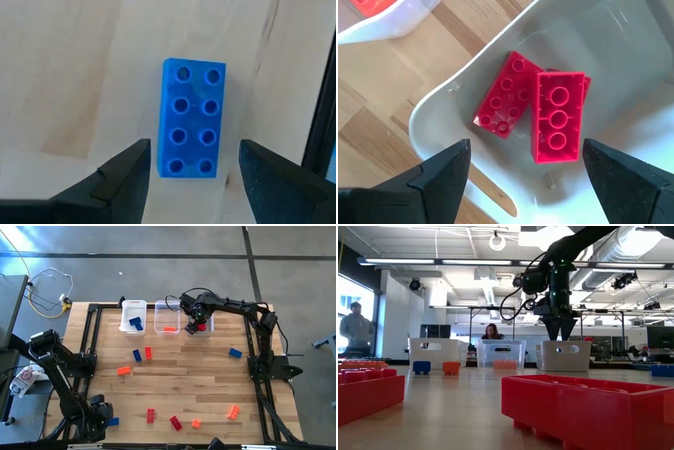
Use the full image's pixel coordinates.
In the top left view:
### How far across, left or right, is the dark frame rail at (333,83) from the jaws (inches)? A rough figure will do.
right 4 in

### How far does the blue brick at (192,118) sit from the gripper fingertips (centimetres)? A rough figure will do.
3 cm

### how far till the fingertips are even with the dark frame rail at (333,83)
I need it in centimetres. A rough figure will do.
7 cm

